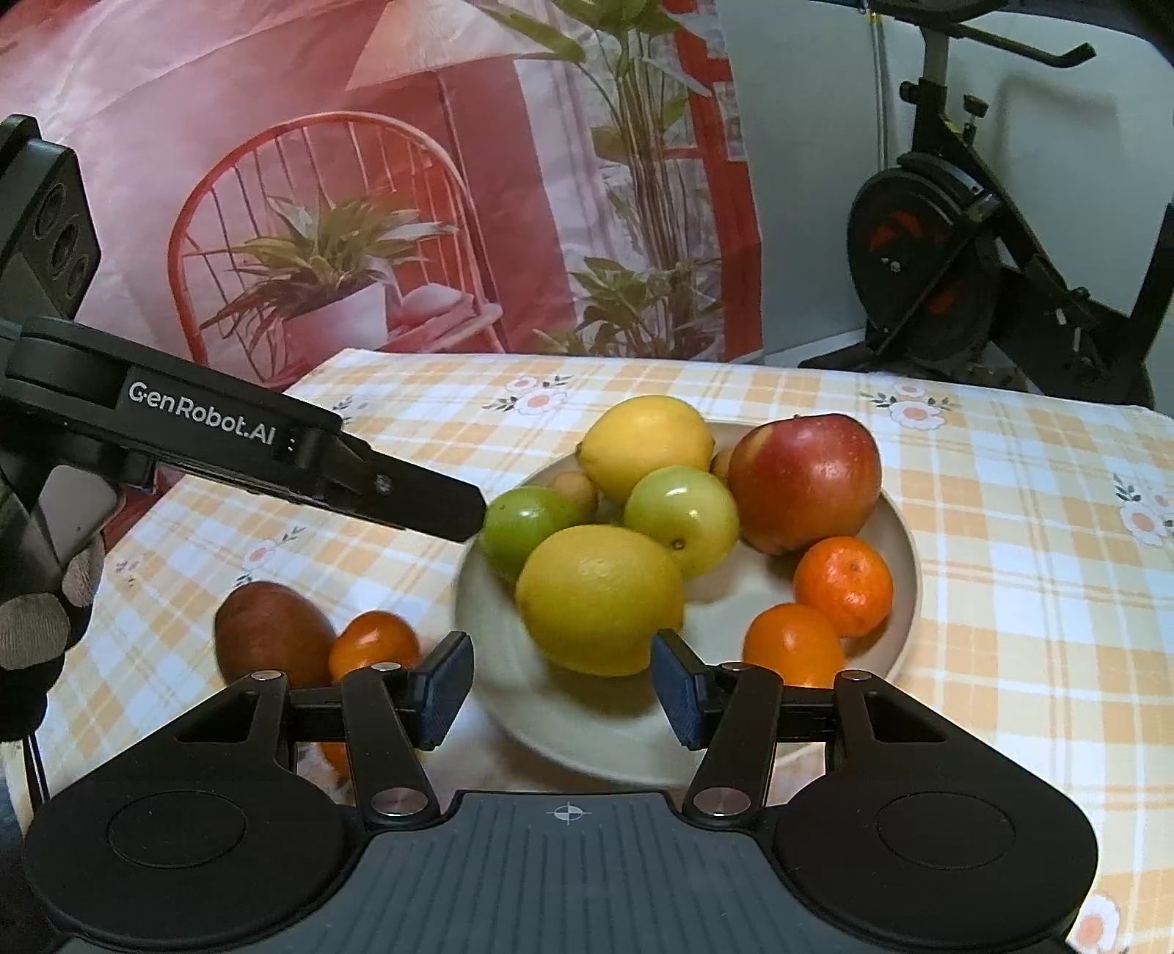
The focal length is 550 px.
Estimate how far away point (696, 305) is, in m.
0.86
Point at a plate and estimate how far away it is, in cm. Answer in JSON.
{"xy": [609, 730], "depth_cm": 18.8}
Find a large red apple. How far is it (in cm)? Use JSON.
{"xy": [805, 478], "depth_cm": 19.5}
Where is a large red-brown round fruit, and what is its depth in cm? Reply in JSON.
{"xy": [266, 627], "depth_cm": 20.1}
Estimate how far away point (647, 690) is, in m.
0.20
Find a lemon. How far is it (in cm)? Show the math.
Pixel: (596, 591)
Edge pixels: (516, 588), (683, 611)
Size in the image = √((683 − 516)² + (611 − 588)²) = 169 px
True size ≈ 6.0 cm
Distance from the camera = focal length × true size / size in the image = 550 × 6.0 / 169 = 19.5 cm
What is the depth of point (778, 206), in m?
1.10
